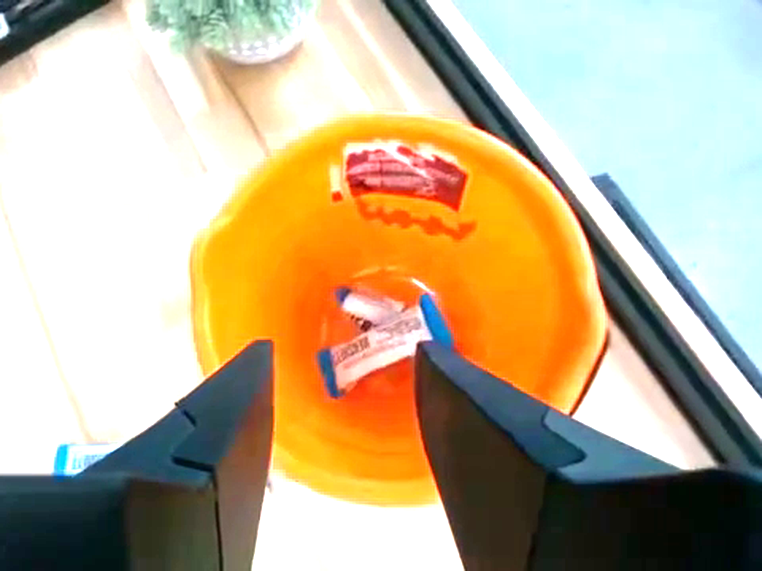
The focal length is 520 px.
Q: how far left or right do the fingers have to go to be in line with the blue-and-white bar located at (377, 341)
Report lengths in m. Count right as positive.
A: 0.030
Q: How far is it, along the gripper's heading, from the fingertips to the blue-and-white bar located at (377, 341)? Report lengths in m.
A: 0.182
